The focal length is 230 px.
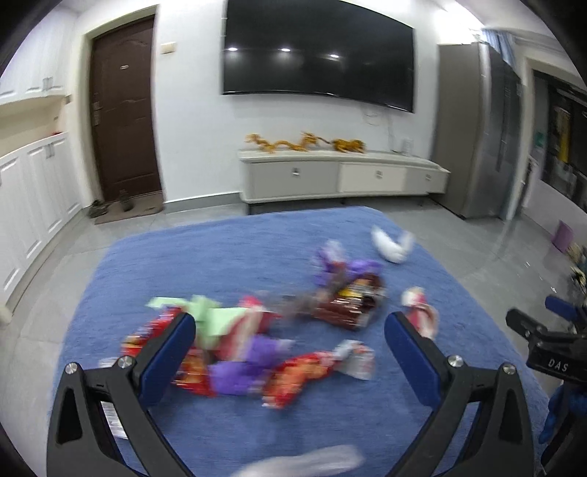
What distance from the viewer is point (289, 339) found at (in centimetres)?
21.5

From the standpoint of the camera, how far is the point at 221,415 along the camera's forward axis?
0.14 meters

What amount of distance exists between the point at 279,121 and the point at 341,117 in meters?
0.48

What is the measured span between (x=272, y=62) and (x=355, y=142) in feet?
2.69

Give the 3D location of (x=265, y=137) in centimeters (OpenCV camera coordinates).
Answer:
(-18.0, -76.3, 143.0)

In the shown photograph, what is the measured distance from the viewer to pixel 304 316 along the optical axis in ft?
0.79

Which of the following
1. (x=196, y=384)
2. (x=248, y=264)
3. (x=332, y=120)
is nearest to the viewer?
(x=196, y=384)

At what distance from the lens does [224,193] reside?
1.57 metres

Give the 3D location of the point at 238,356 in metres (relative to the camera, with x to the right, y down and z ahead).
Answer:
(-0.044, 0.091, 0.169)

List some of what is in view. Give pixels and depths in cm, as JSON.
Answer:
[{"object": "white wad", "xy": [391, 243], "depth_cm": 31.4}, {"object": "brown packet", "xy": [349, 304], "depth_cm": 21.4}, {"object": "blue rug", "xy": [256, 257], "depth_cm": 32.8}, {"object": "red wrapper", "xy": [297, 374], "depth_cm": 16.3}]

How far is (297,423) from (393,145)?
208.1cm

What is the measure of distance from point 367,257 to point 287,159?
1099 mm

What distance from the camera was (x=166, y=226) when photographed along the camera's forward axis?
4.520ft

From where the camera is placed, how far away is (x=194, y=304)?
19.7 centimetres

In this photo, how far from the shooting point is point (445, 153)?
163.6 cm

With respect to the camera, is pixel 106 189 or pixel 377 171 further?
pixel 106 189

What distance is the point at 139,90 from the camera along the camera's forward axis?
1.32 meters

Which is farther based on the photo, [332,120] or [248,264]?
[332,120]
